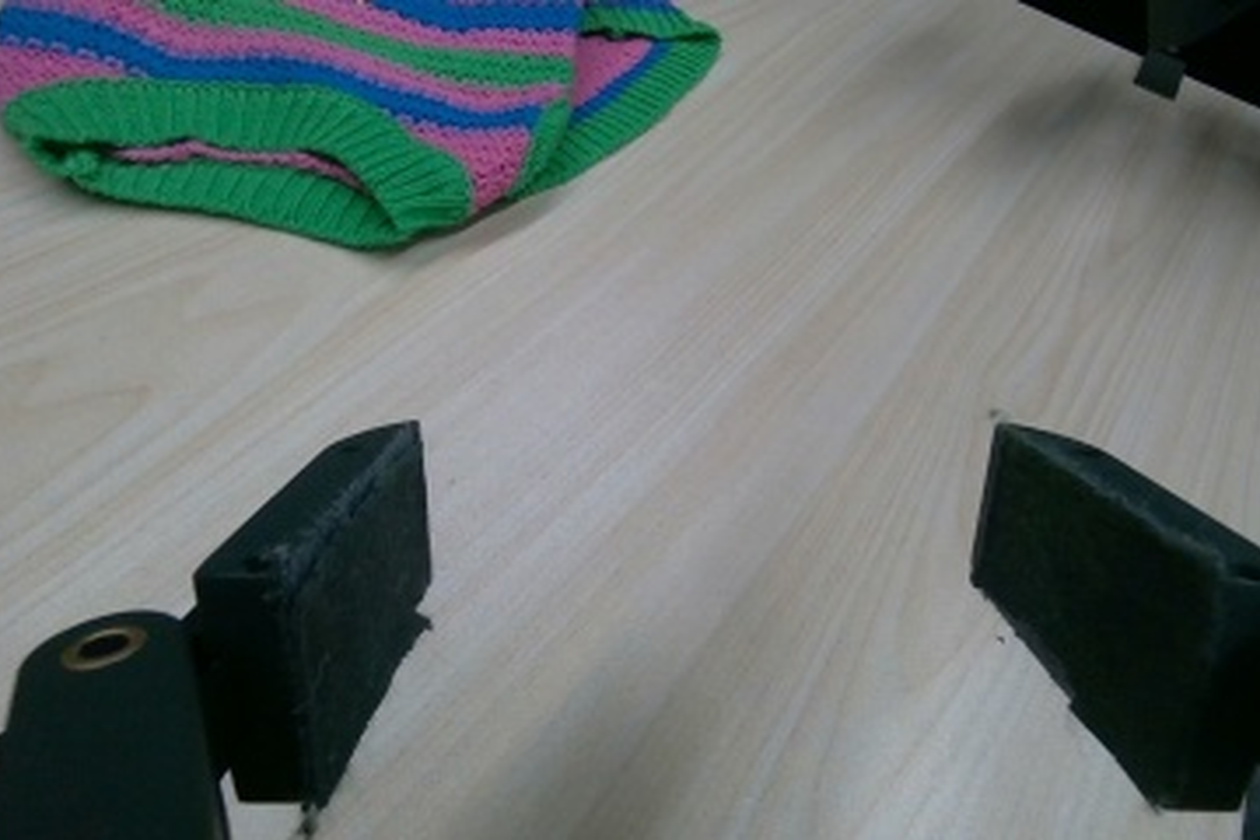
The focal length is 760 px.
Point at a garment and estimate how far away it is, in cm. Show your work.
Location: (330, 106)
Edge pixels: (5, 126), (649, 126)
Span in pixels = 649 - 5 = 644 px
Actual span ~ 18.5 cm
Depth = focal length * actual span / span in pixels = 760 * 18.5 / 644 = 21.8 cm
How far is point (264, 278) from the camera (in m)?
0.20
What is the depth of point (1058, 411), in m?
0.22
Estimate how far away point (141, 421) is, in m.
0.16
